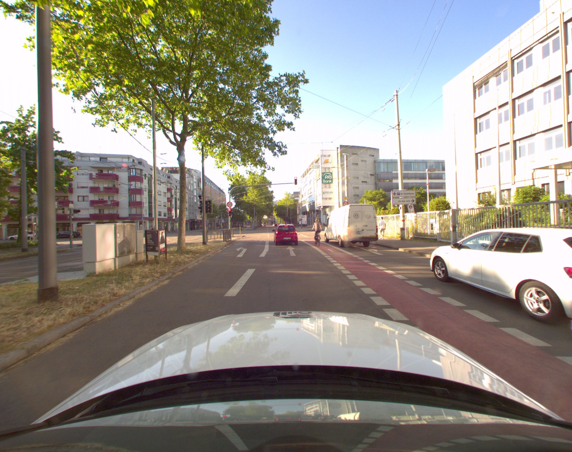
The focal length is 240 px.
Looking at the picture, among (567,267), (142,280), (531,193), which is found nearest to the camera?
(567,267)

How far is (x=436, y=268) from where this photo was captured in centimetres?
631

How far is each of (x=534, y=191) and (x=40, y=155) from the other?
108 ft

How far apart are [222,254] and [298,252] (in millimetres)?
3929

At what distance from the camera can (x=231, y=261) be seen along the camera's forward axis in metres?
9.62

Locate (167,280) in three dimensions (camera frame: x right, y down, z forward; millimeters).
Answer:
(-3263, 1467, 6573)

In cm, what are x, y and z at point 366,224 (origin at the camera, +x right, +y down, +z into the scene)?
(473, -7, 1376)

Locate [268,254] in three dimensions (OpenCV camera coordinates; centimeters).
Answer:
(-86, 138, 1178)

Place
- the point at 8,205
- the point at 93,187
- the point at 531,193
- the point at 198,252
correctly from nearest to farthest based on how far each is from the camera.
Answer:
the point at 198,252 < the point at 531,193 < the point at 8,205 < the point at 93,187

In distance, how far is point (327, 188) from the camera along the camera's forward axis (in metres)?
77.3

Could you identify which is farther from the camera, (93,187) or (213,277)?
(93,187)

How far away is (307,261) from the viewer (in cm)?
950

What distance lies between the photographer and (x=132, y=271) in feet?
23.4

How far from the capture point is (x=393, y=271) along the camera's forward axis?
7.40m

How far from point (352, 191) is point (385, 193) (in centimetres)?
1141

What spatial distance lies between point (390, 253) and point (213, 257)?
27.9 feet

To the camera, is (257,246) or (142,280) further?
(257,246)

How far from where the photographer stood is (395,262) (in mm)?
8909

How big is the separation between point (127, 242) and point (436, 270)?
9.90m

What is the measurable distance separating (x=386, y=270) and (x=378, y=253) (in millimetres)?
4156

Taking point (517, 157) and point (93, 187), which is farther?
point (93, 187)

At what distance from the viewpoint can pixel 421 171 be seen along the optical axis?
77.0 meters

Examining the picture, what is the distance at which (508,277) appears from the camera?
13.5 feet
